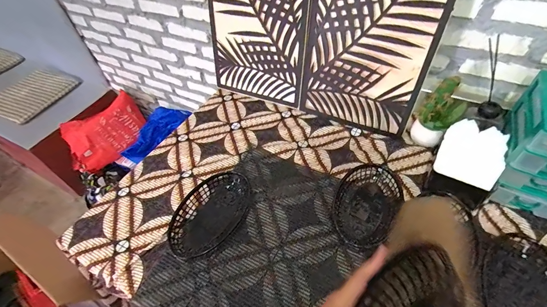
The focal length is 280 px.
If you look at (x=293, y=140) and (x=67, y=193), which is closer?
(x=293, y=140)

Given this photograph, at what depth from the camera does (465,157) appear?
584mm

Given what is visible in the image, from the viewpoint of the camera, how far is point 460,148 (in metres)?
0.591

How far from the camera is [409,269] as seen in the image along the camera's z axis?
0.296 meters

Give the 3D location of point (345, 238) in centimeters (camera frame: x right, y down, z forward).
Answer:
(14.7, 17.2, 56.1)

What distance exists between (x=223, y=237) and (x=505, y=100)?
737 mm

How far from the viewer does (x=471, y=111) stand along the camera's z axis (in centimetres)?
64.6

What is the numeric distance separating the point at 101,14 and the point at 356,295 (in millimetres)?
1453

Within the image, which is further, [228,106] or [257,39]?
[228,106]

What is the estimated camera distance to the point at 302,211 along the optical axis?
61.2 cm

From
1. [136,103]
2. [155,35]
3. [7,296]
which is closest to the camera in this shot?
[7,296]

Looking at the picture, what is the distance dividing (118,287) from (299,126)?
22.20 inches

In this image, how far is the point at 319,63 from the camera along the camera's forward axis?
2.424 ft

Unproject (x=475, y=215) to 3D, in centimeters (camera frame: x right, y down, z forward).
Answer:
(42.2, 13.1, 57.6)

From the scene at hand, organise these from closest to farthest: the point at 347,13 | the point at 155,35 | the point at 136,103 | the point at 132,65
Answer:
1. the point at 347,13
2. the point at 155,35
3. the point at 132,65
4. the point at 136,103

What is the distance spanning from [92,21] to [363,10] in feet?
4.027

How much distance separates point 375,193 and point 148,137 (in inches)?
46.74

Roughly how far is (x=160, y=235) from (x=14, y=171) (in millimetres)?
1801

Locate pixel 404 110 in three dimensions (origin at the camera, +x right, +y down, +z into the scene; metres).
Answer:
(0.331, -0.108, 0.693)

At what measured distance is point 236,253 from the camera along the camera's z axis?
55.2cm

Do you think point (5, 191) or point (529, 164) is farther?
point (5, 191)

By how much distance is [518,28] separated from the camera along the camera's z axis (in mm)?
568

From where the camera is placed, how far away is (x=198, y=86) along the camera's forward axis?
47.69 inches
